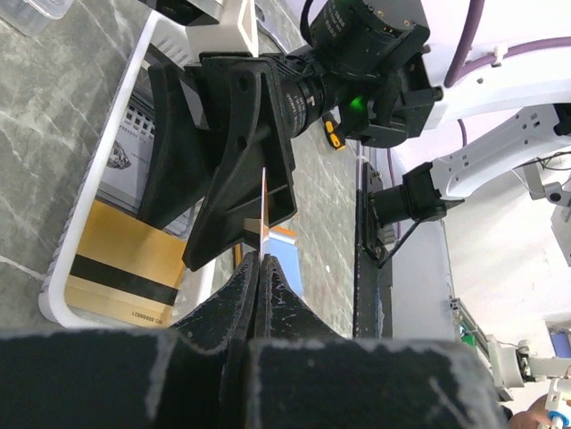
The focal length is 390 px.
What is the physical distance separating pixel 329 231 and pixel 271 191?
1.024 feet

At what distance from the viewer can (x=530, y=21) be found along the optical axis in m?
0.683

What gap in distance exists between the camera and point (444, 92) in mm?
322

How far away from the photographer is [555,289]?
6.258ft

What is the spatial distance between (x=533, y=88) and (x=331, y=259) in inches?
12.01

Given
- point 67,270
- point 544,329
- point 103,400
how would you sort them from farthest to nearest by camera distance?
1. point 544,329
2. point 67,270
3. point 103,400

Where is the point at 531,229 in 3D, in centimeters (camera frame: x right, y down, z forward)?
(95.9, 5.7, 150.7)

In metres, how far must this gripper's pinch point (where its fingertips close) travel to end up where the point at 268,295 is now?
0.050

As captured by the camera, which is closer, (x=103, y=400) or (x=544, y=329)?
(x=103, y=400)

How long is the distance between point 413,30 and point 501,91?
12.9 cm

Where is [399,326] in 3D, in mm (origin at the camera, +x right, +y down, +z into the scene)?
(197, 194, 666)

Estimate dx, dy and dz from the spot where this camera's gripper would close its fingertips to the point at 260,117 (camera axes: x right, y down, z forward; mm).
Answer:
(-6, -76, 80)

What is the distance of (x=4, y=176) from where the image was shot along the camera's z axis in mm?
226

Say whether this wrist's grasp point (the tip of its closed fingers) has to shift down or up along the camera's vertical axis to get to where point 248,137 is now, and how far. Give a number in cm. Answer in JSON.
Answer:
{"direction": "up", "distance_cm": 6.2}

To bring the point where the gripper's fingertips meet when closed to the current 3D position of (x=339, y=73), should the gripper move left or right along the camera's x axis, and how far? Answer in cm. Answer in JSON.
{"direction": "right", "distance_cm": 4.7}

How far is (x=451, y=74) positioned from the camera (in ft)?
1.032

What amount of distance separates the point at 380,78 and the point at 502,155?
295 millimetres

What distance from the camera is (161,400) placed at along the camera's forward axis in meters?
0.034

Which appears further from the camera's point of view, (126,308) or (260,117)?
(126,308)

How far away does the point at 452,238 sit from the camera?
5.257ft

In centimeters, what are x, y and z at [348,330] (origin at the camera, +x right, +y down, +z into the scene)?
(8.5, 15.6, 51.9)

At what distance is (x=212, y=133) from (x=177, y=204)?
0.058m

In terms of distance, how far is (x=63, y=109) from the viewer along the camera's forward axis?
26.9cm

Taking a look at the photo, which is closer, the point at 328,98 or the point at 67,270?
the point at 67,270

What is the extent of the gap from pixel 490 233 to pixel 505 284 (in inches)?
20.34

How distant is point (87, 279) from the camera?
0.234 m

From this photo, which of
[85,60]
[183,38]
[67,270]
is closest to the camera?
[67,270]
